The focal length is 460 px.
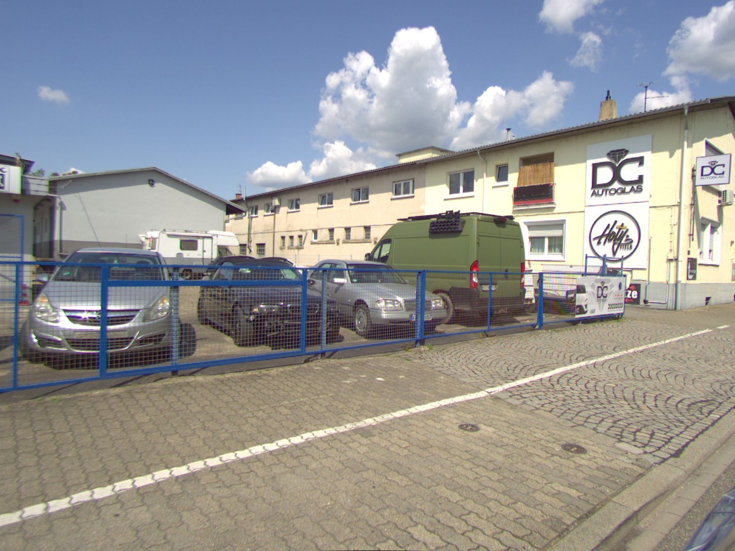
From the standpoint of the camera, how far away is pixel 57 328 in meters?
5.06

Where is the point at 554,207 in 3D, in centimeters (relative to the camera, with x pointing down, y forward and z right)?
(-296, 2049, 845)

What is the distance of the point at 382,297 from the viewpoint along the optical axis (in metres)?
8.26

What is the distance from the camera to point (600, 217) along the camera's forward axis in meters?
18.8

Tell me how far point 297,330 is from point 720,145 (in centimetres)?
2034

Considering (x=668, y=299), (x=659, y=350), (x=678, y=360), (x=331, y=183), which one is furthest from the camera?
(x=331, y=183)

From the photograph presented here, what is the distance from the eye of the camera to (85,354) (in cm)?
530

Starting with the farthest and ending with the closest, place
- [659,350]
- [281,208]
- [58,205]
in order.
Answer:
1. [281,208]
2. [58,205]
3. [659,350]

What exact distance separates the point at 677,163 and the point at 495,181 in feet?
26.1

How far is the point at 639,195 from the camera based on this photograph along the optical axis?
17748 millimetres

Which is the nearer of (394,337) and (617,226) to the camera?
(394,337)

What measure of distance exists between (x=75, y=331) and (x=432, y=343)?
17.2 feet

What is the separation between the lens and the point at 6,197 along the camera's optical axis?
37.5 feet

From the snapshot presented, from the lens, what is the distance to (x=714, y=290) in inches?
724

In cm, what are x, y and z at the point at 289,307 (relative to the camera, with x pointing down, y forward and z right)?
(47, 701, -119)

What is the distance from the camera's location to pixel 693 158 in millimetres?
16388

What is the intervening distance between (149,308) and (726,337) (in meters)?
11.5

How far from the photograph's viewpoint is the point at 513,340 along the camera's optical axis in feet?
28.0

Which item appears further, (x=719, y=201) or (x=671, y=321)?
(x=719, y=201)

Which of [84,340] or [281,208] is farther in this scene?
[281,208]

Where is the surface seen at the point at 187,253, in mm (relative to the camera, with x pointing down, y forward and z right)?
(-1233, 26369, -10342)

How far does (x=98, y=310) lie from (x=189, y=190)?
102ft

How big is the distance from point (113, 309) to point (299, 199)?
32955 mm
